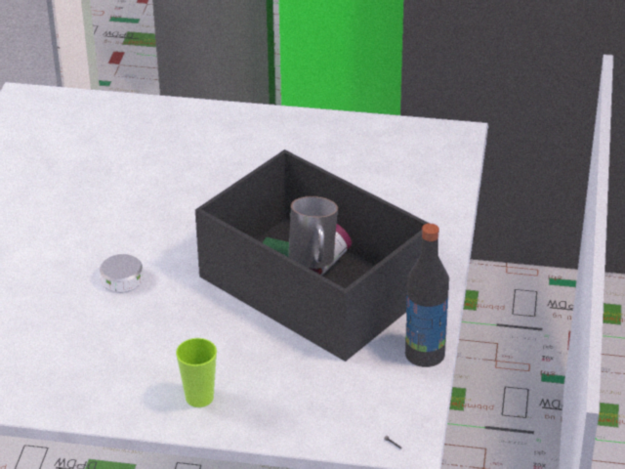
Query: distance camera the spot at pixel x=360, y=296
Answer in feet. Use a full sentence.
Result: From where the picture was taken, the spot at pixel x=360, y=296 is about 10.1ft away.
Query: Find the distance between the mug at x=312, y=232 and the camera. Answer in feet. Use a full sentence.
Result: Relative to the camera, the mug at x=312, y=232 sits at a depth of 10.3ft.
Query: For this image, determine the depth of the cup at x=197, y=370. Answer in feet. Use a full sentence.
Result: The distance between the camera and the cup at x=197, y=370 comes out to 9.7ft.
